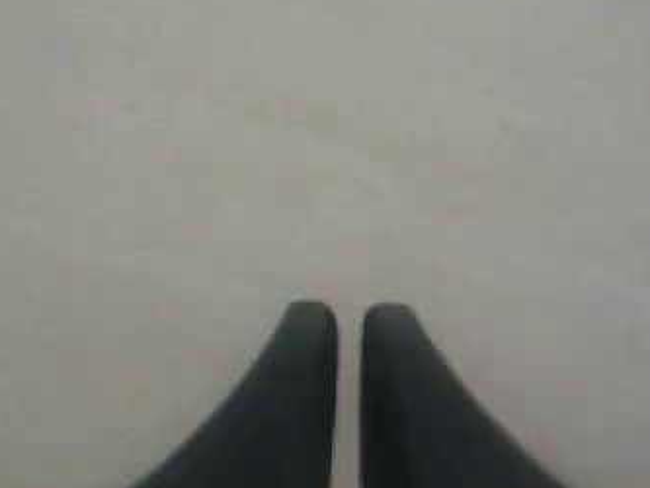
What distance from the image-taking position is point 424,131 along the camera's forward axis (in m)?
0.430

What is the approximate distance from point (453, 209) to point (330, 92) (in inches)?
3.47

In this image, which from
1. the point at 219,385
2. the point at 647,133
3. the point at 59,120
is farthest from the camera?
the point at 647,133

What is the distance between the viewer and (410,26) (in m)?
0.495

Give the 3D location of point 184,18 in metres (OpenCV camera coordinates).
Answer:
(-0.069, -0.110, 0.466)

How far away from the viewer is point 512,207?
0.400m

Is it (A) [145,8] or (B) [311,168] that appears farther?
(A) [145,8]

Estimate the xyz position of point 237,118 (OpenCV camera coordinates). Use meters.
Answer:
(-0.038, -0.055, 0.415)

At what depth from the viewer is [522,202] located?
404 millimetres

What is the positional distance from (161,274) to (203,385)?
5.0 cm

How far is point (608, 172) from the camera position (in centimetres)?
42.9

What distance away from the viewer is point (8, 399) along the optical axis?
0.299 meters

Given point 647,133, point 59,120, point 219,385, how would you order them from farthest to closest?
point 647,133
point 59,120
point 219,385

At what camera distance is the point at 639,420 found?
1.082 feet

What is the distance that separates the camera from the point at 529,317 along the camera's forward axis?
0.356m

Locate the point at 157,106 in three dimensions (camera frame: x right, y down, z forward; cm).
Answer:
(-7.2, -5.9, 41.2)

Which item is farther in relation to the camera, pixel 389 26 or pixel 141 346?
pixel 389 26

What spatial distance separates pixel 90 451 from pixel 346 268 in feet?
0.375

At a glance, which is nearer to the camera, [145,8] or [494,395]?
[494,395]

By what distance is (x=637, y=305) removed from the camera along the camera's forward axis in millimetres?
370

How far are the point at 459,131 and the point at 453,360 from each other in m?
0.135

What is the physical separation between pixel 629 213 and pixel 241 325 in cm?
18.2
